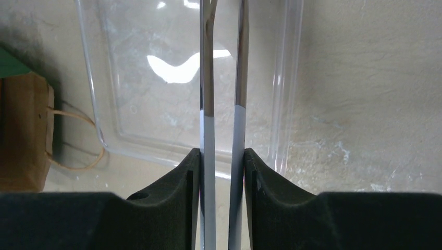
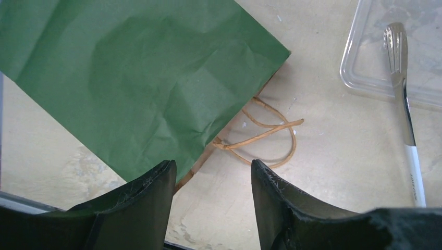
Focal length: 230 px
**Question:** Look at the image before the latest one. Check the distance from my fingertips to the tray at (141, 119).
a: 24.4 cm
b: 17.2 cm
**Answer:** b: 17.2 cm

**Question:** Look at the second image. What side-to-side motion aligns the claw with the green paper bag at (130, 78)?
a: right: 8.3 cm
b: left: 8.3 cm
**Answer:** b: left: 8.3 cm

